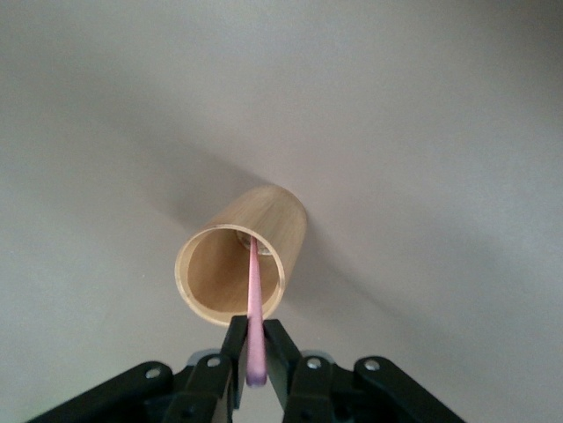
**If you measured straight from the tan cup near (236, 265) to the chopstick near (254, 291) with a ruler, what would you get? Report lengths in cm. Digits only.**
13.5

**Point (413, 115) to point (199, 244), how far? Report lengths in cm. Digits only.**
21.3

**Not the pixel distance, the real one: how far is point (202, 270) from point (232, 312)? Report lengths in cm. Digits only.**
4.2

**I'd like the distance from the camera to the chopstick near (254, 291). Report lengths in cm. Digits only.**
18.6

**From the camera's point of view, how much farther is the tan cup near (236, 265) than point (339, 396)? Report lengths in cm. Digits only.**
21.5

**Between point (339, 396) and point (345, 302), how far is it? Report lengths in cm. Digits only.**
26.9

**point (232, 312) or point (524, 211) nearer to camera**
point (232, 312)

